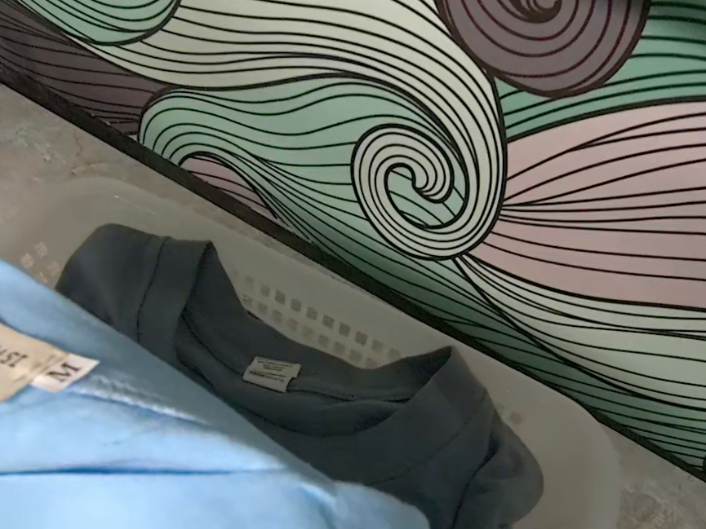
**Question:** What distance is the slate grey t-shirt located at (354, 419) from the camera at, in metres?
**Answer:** 0.322 metres.

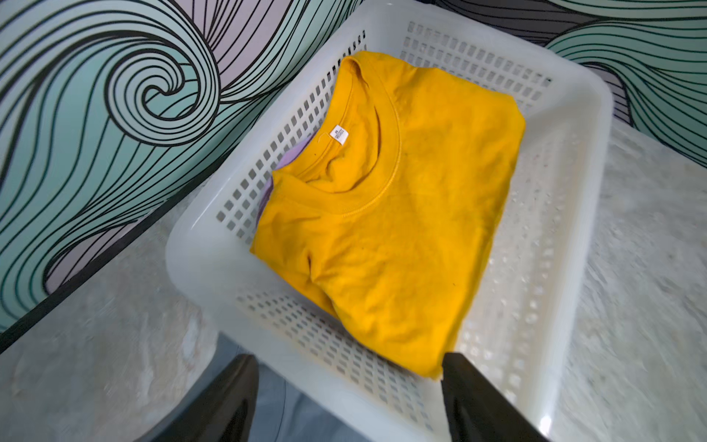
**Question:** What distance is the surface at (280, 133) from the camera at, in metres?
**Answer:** 0.224 metres.

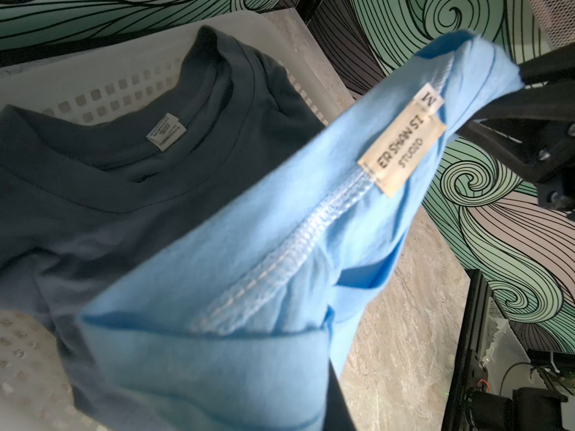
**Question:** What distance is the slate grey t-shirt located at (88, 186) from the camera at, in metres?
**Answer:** 0.178 metres.

